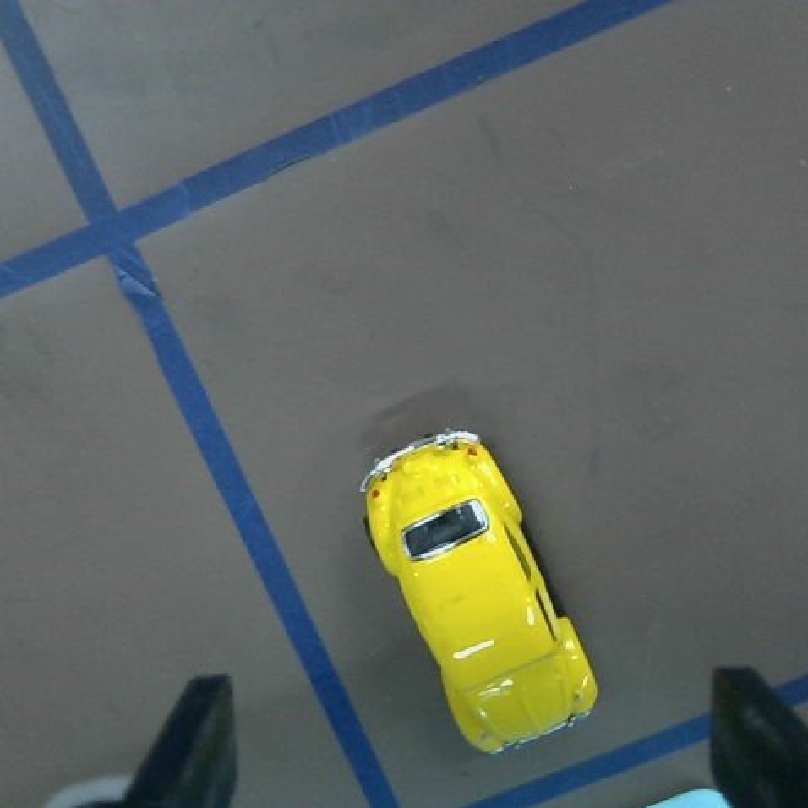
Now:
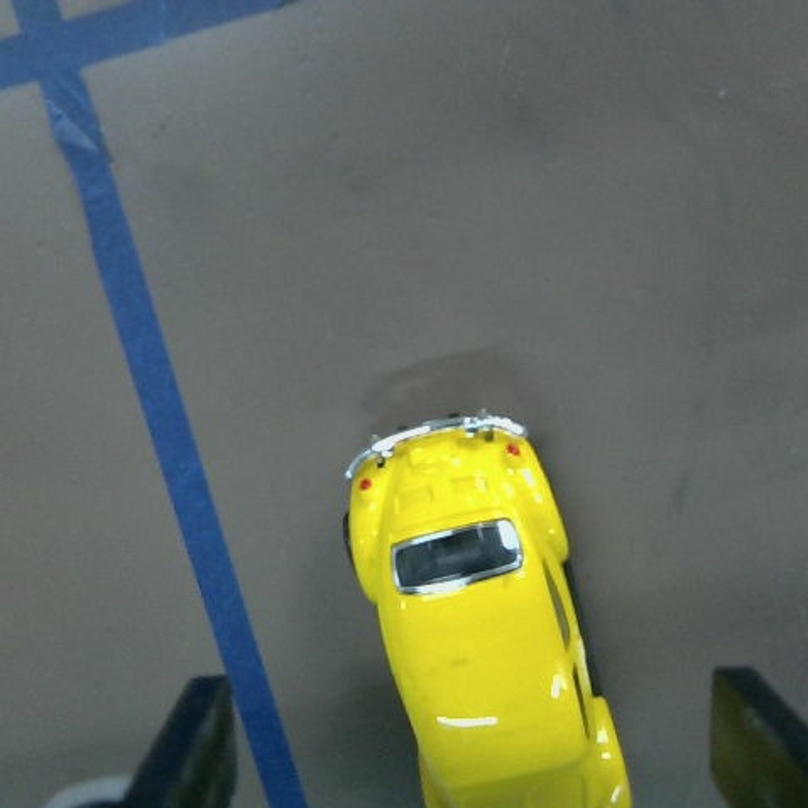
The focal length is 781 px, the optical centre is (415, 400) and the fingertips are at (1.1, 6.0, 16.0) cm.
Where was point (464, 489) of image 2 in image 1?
[443, 484]
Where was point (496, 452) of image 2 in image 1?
[461, 455]
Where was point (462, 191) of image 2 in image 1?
[408, 281]
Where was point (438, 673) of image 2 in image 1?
[445, 609]
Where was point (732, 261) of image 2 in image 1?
[599, 297]
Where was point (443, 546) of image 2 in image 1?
[435, 525]
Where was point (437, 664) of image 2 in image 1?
[444, 603]
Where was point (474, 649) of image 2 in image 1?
[466, 589]
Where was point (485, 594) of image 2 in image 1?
[468, 551]
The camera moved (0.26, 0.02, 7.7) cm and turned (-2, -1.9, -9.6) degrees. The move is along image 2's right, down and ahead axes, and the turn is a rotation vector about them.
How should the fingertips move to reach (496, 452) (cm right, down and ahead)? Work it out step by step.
Same point in image 1: (461, 455)
Lens distortion: small
Corrected for the turn = (461, 455) rotated by (2, 1.9, 9.6) degrees = (479, 437)
Shift in x = 479 - 496 = -17 px
Pixels from centre = 479 - 415 = 64 px
Depth = (focal length * move right - pixels from centre * move ahead) / shift = (781 * 0.26 - 64 * 7.7) / (-17) = (203.06 - 492.8) / (-17) = -289.74 / (-17) = 17.0 cm
Right of the camera = (x - centre x) * depth / focal length = (496 - 415) * 17.0 / 781 = 1.8 cm
Down from the camera = (y - centre y) * depth / focal length = (452 - 400) * 17.0 / 781 = 1.1 cm
From the fingertips = (right, down, depth) - fingertips = (1.8, 1.1, 17.0) - (1.1, 6.0, 16.0) = (0.7, -4.9, 1.0) cm
Would closing now pinch that exact spot? no
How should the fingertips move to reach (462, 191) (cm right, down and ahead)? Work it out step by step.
Same point in image 1: (408, 281)
Lens distortion: small
Corrected for the turn = (408, 281) rotated by (2, 1.9, 9.6) degrees = (456, 256)
Shift in y = 256 - 191 = 65 px
Pixels from centre = 256 - 400 = -144 px
Depth = (focal length * move down - pixels from centre * move ahead) / shift = (781 * 0.02 - (-144) * 7.7) / 65 = (15.62 - (-1108.8)) / 65 = 1124.42 / 65 = 17.3 cm
Right of the camera = (x - centre x) * depth / focal length = (462 - 415) * 17.3 / 781 = 1.0 cm
Down from the camera = (y - centre y) * depth / focal length = (191 - 400) * 17.3 / 781 = -4.6 cm
From the fingertips = (right, down, depth) - fingertips = (1.0, -4.6, 17.3) - (1.1, 6.0, 16.0) = (-0.1, -10.6, 1.3) cm
Would closing now pinch that exact spot? no
